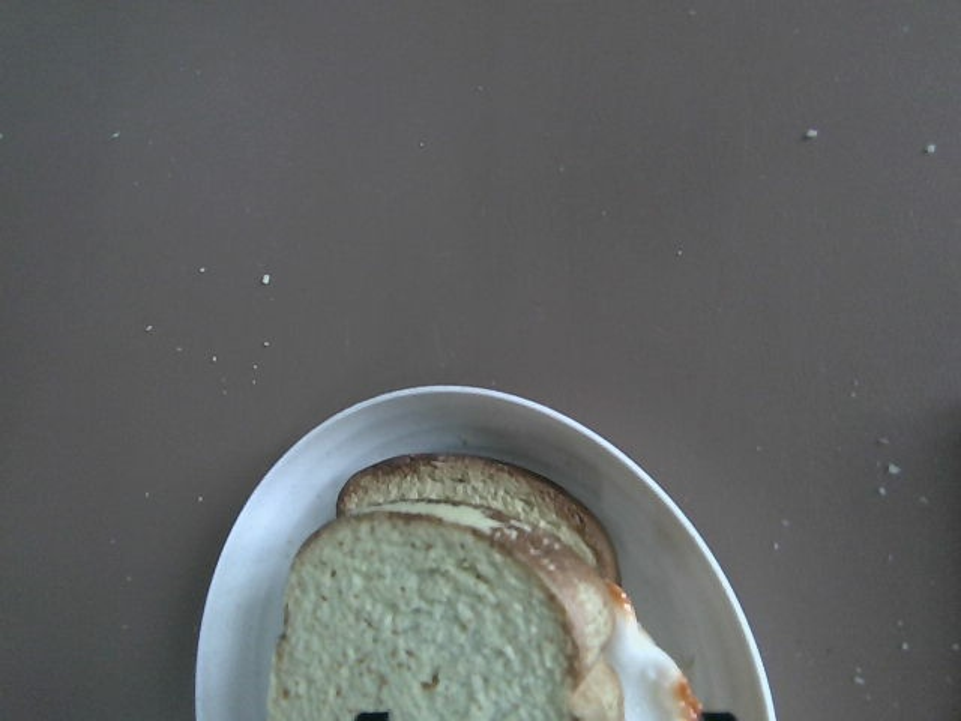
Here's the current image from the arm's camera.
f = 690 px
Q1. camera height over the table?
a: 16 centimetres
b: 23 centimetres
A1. b

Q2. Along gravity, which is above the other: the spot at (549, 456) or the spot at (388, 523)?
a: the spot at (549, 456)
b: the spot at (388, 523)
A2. b

